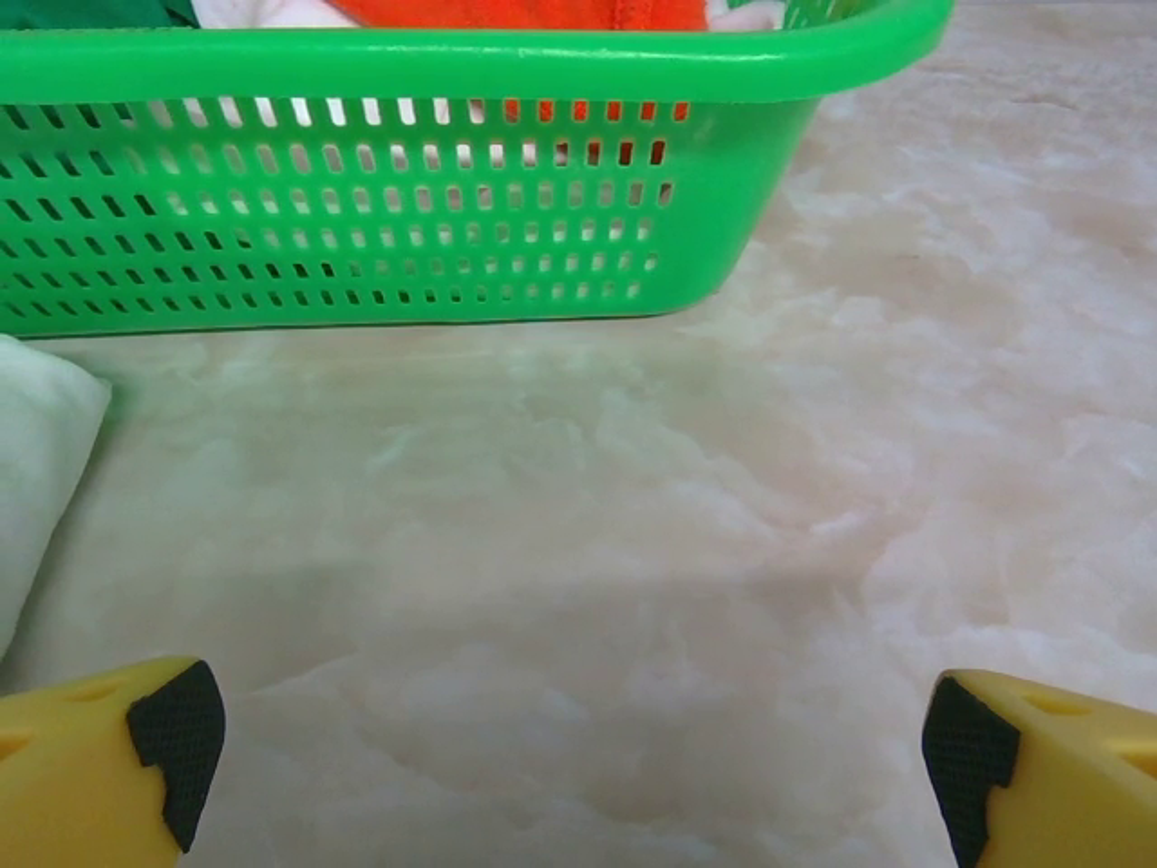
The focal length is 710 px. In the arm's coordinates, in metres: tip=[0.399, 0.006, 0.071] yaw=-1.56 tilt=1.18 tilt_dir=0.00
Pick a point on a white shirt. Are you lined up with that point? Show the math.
White shirt: at (33, 480)
Where the gripper would land, going straight down: (561, 814)
Error right in the picture ≈ -0.125 m
Error up in the picture ≈ 0.065 m
Picture right, in the arm's axes = (cos(yaw), sin(yaw)) = (cos(-1.56), sin(-1.56)) = (0.011, -1.000)
Picture up, in the arm's axes = (-sin(yaw), cos(yaw)) = (1.000, 0.011)
Move = error right × picture right + error up × picture up = -0.125 × (0.011, -1.000) + 0.065 × (1.000, 0.011) = (0.064, 0.126) m
Goal = tip + move = (0.399, 0.006) + (0.064, 0.126) = (0.463, 0.132) m
Distance to move = √(0.064² + 0.126²) = 0.141 m
Lined up (within 0.02 m)? 0.141 ≥ 0.02, so no
